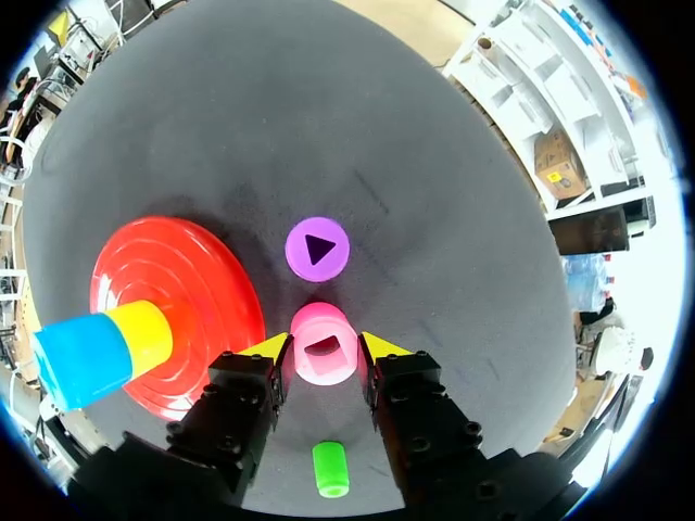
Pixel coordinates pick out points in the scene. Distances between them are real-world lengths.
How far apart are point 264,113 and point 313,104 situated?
0.139 ft

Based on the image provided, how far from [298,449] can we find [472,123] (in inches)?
14.82

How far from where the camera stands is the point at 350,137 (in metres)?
0.17

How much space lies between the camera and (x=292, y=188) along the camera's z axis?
0.16 metres

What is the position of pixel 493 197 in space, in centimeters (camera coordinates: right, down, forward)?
(16.1, -5.8, 18.6)

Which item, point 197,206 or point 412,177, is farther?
point 412,177

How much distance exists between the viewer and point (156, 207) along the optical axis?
148 millimetres

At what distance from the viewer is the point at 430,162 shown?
0.18 meters

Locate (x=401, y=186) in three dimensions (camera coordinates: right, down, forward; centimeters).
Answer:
(5.4, -5.4, 17.3)

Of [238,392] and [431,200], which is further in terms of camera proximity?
[431,200]

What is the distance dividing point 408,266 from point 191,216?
0.569 feet

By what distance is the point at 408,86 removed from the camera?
0.594 ft

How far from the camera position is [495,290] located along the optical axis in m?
0.18

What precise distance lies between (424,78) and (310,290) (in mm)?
251

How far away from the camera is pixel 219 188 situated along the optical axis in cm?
15.6

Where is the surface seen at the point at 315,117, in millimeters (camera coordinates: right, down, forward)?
(-16, -114, 167)

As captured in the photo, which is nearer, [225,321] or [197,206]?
[225,321]

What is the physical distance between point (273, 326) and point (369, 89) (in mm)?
223

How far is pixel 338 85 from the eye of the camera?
171 mm

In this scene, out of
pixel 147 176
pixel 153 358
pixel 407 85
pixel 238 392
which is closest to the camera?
pixel 238 392

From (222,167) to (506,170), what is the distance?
0.28 metres

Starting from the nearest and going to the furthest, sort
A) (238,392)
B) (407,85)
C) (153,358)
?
(238,392) → (153,358) → (407,85)

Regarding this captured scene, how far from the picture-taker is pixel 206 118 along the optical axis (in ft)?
0.51
